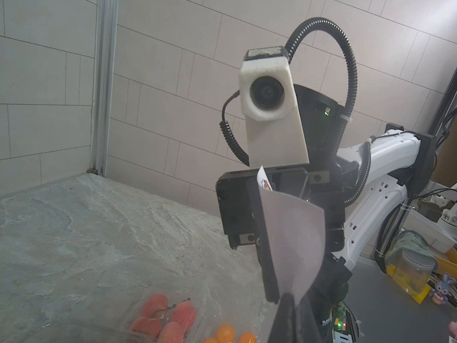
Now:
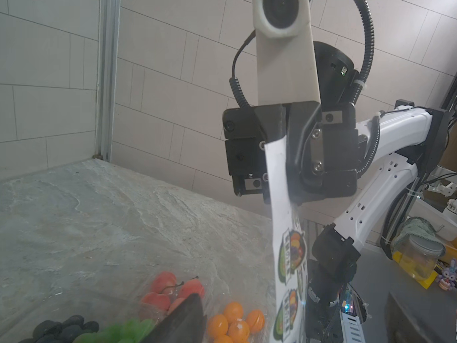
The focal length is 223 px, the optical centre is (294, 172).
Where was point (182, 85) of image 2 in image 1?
[177, 100]
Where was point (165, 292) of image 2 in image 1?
[156, 316]
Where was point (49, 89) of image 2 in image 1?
[44, 107]
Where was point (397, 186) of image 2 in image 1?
[387, 206]
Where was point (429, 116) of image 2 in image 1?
[418, 141]
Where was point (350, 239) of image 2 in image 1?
[342, 259]
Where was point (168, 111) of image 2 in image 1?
[163, 126]
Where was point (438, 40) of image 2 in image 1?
[428, 59]
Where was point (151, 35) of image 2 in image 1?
[147, 52]
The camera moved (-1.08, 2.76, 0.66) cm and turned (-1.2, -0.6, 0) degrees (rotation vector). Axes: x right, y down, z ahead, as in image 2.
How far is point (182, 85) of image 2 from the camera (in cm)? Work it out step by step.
In image 1: (177, 100)
Lens distortion: small, but non-square pixels can throw off triangulation
Depth: about 67.2 cm
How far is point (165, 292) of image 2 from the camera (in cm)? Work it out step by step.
In image 1: (156, 316)
Lens distortion: small, but non-square pixels can throw off triangulation
Depth: about 34.5 cm
